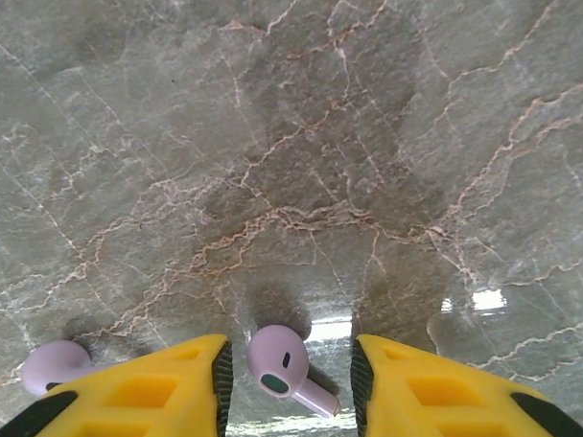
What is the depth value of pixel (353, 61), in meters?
About 0.07 m from the camera.

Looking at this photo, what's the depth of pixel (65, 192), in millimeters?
The camera is 88 mm from pixel (65, 192).

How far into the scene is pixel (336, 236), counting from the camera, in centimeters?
Approximately 8 cm.

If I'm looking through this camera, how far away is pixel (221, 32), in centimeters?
Close to 7 cm.

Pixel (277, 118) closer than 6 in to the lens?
Yes.

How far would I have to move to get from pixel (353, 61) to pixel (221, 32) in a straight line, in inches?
My estimate is 1 in.

